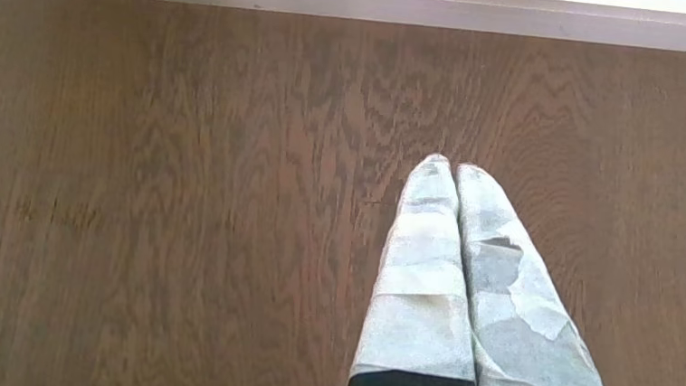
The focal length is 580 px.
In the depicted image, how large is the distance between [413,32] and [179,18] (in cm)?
27.4

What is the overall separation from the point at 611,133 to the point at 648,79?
0.081 m

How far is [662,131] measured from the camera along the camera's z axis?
637 mm

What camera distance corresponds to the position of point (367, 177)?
2.137 ft

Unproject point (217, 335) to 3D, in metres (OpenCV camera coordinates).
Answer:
(-0.132, 0.152, 0.626)

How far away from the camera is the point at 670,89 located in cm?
64.4

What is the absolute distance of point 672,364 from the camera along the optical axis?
1.938ft

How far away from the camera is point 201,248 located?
64.7 cm

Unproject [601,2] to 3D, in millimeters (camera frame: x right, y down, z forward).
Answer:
(275, -204, 601)

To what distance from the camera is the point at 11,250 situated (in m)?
0.661

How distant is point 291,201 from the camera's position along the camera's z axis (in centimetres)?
65.2

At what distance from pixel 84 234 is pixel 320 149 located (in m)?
0.273

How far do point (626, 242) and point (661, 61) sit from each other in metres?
0.220

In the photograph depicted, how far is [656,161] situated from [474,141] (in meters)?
0.209

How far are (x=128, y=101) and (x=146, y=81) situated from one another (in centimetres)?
3.0

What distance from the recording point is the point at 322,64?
0.682 metres

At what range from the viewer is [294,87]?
0.679 m

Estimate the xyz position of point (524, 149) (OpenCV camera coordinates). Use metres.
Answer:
(0.206, -0.049, 0.645)
